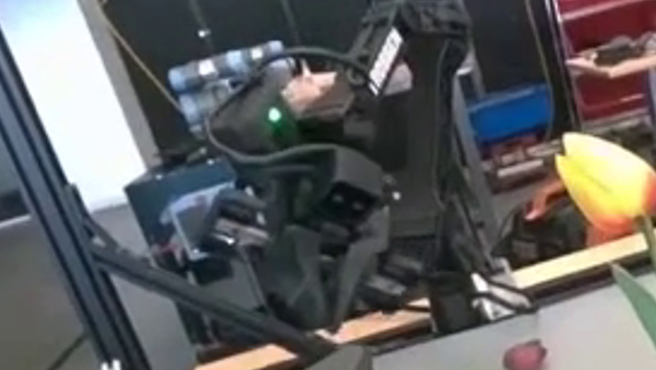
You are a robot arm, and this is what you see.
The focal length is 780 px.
[request] Tell me the distance from the viewpoint to the yellow tulips at (606, 178). (in centimetres) No need to be exact.
[reply] around 30 centimetres
[request] Compute the depth of the spot at (366, 217) in camera coordinates. (in centimetres) No need to be exact.
[reply] around 66 centimetres
[request] Ranking the spot at (460, 306) and the spot at (337, 289) by distance from the camera, which comes out farther?
[reply] the spot at (460, 306)
[request] From the camera's point of view, is the spot at (436, 150) or the spot at (243, 142) farther away?
[reply] the spot at (436, 150)
